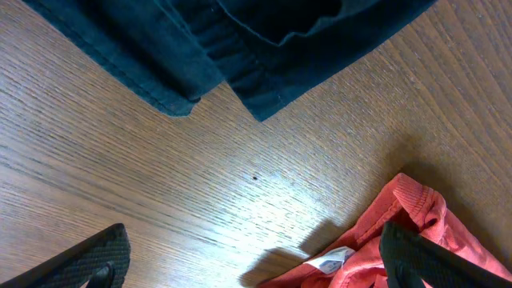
**How far in front of the end effector tip, along its axis, is the navy garment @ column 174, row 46? (in m)**
0.025 m

**Give the sideways, vertical and forward/back distances from the fingertips to the small white label. (in m)**
right by 0.057 m; down by 0.101 m; forward by 0.071 m

**Is the navy garment leftward or rightward of the gripper?**
left

**To point directly at the navy garment, which way does the arm need to shift in the wrist camera view, upward or downward?**
up

